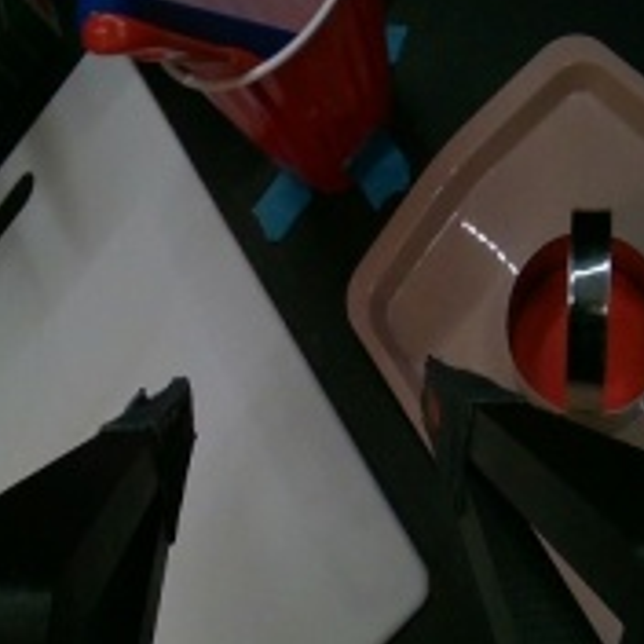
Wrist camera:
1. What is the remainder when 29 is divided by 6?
Five
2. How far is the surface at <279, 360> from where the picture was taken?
About 284 mm.
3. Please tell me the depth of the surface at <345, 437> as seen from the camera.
About 262 mm.
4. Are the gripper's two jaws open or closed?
Open
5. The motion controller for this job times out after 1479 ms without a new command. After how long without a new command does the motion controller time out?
It times out after 1479 ms.
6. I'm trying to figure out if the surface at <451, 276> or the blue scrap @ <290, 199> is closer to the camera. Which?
The surface at <451, 276>.
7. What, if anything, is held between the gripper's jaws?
Nothing is held between the jaws.
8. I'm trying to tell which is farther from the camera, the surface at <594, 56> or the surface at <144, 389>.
The surface at <144, 389>.
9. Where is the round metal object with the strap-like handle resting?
It is in the pinkish-beige tray.
